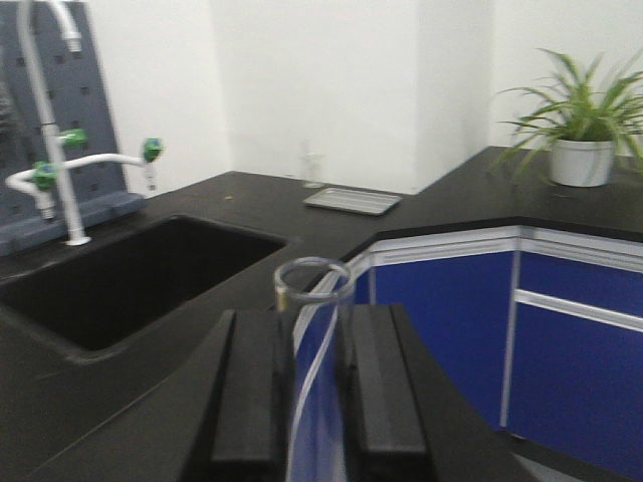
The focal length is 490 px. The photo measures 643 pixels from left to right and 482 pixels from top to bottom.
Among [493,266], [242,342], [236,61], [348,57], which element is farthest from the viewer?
[236,61]

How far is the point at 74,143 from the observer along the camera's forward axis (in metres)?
1.115

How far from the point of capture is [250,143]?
1666 millimetres

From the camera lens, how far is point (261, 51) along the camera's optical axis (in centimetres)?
150.2

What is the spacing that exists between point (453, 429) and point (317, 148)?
1450 millimetres

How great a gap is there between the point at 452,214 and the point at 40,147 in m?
1.006

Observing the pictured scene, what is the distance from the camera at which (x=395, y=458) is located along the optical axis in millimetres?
71

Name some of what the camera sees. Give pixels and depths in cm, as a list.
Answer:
- potted plant [578,111]: 131.0 cm

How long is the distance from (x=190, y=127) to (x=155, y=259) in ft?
1.622

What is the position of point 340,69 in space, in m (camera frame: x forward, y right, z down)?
(1.368, 0.080, -0.412)

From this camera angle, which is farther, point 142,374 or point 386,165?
point 386,165

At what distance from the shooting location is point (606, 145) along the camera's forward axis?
1.291m

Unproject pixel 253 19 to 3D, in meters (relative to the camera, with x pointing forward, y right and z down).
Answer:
(1.480, -0.170, -0.594)

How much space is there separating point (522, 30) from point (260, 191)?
3.471ft

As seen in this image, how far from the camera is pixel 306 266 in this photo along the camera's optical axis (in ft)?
0.390

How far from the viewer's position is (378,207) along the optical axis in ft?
4.177

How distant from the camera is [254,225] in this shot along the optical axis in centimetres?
121.8
